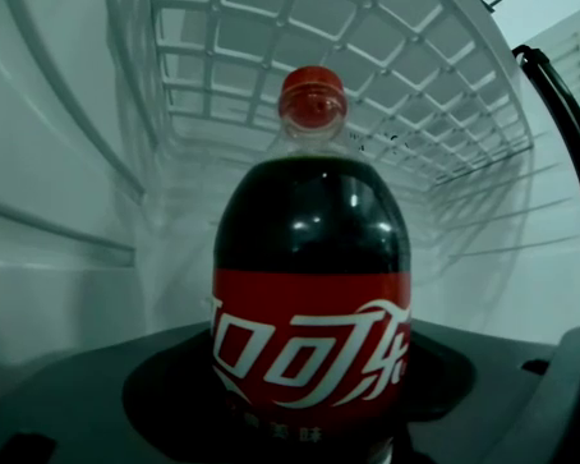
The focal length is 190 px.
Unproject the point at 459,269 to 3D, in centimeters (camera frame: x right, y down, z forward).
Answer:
(23.2, 5.3, 20.7)

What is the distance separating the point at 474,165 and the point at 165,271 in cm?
36.4

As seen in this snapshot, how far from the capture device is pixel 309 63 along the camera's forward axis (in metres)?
0.175

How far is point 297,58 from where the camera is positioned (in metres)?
0.169

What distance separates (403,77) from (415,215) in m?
0.202

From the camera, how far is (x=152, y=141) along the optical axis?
4.87 inches

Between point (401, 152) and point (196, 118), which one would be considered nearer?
point (196, 118)

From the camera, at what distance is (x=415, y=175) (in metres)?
0.233

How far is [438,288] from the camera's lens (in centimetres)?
23.1

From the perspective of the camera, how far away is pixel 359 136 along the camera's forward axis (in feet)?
0.548

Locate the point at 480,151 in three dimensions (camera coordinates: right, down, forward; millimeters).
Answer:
(218, -94, 151)

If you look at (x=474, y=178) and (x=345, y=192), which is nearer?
(x=345, y=192)

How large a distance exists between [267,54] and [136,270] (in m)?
0.167

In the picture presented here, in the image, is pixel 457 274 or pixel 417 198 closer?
pixel 457 274

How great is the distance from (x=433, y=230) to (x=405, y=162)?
0.402 ft

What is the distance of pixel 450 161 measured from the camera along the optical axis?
7.26 inches

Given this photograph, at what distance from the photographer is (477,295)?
17.7 cm
